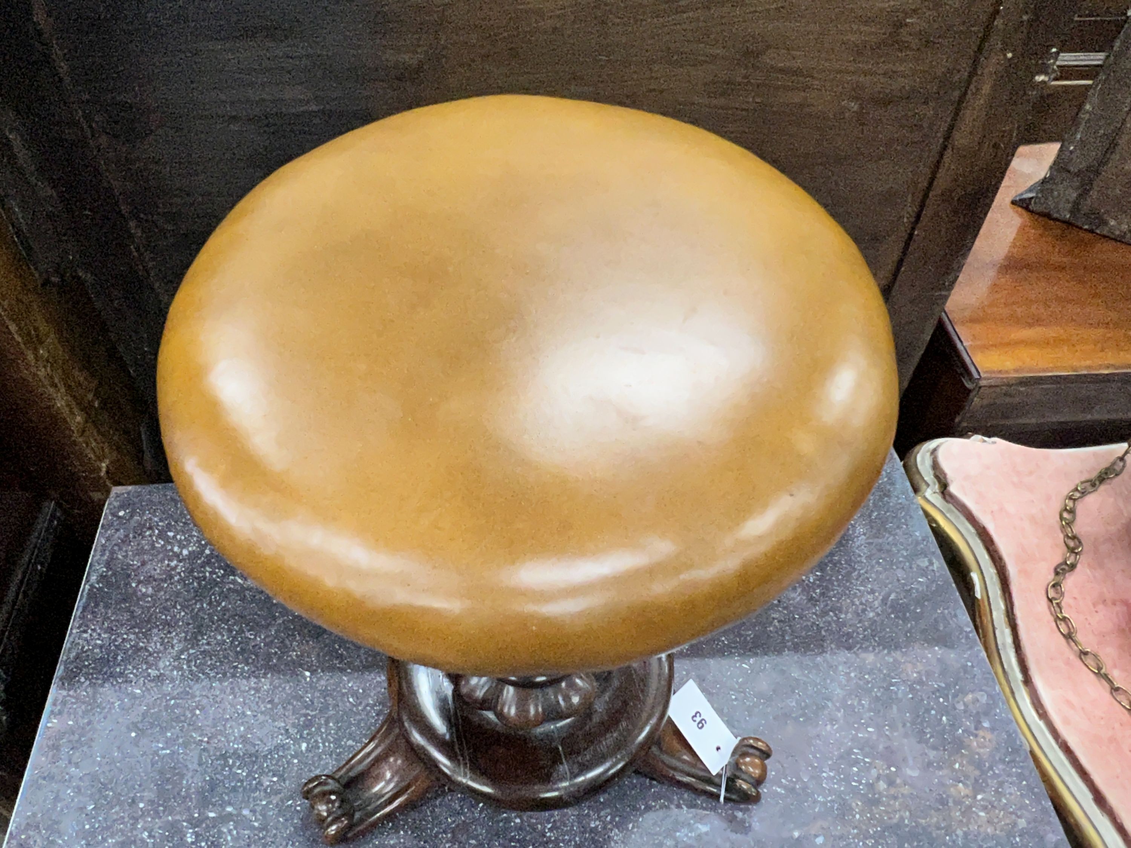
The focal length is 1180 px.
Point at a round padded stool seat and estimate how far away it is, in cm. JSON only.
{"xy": [526, 384], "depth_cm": 55.9}
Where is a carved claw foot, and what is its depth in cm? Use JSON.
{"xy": [696, 773], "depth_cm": 88.3}
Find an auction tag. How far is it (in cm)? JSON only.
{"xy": [701, 727], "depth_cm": 90.7}
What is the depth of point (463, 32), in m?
0.900
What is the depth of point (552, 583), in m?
0.533
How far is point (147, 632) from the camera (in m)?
0.973
